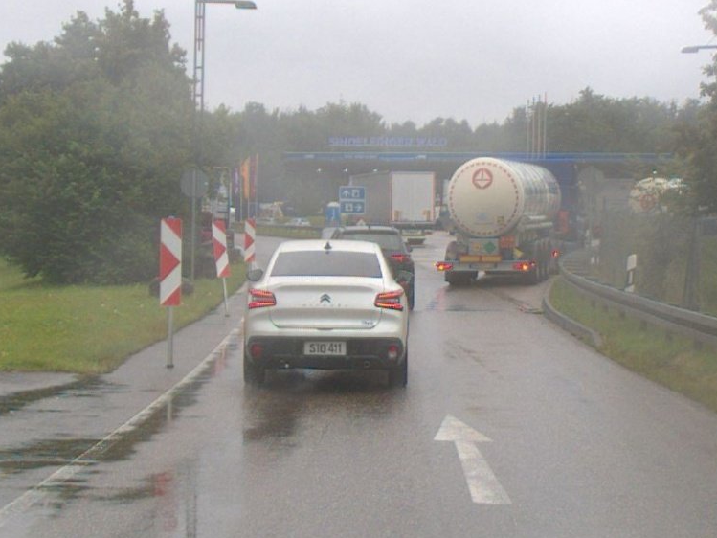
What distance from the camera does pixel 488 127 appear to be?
40.6 metres

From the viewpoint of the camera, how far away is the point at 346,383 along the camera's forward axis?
1554cm

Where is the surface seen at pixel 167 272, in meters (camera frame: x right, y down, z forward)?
(-2.29, 0.04, 18.60)

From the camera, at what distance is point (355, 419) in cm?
1551

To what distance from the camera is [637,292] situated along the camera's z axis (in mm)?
23307

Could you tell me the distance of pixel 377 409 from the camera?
15204mm

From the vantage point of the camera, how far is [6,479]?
27.4ft

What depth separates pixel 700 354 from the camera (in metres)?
19.0

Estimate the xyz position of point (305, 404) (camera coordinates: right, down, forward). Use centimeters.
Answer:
(-52, 129, 1553)

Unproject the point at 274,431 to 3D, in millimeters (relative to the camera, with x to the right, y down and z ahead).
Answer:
(-841, 1543, 15442)

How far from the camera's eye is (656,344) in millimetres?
20812

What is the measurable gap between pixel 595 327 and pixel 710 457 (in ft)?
39.5

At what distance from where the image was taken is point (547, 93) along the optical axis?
4041 centimetres

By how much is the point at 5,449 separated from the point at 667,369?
38.5ft
